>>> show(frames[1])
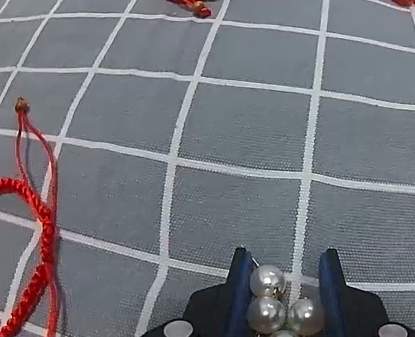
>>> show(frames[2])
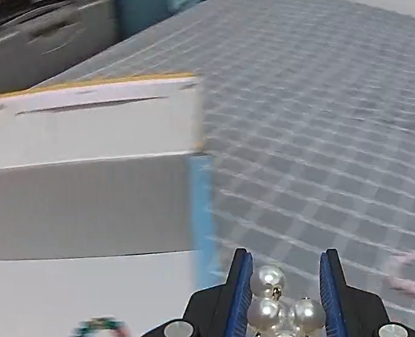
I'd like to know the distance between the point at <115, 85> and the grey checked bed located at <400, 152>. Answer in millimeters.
441

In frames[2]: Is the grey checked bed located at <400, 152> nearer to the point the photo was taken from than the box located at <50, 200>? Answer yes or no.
No

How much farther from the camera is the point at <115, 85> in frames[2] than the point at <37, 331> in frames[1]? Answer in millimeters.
421

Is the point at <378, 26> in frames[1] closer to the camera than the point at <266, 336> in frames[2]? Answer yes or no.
No

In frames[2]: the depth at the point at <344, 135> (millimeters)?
558

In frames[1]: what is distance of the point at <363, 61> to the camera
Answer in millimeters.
149

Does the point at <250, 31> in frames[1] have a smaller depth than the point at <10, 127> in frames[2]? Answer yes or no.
Yes

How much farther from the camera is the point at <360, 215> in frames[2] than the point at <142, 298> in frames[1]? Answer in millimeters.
292

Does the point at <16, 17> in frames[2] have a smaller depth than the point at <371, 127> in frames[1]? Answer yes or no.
No

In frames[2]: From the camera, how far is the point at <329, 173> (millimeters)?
477

